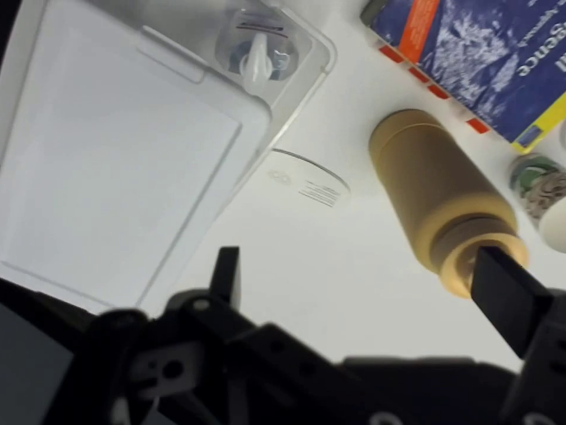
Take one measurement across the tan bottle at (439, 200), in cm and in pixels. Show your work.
Actual span ≈ 8.4 cm
Edge pixels: (399, 223), (483, 175)
Span in pixels = √((483 − 399)² + (223 − 175)²) = 97 px
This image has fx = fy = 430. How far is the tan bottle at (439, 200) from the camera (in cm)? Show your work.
Depth = focal length × actual span / span in pixels = 430 × 8.4 / 97 = 37.2 cm
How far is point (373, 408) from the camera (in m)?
0.072
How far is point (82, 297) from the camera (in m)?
0.504
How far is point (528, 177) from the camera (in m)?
0.524
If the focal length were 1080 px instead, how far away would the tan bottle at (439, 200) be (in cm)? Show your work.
Depth = focal length × actual span / span in pixels = 1080 × 8.4 / 97 = 93.5 cm
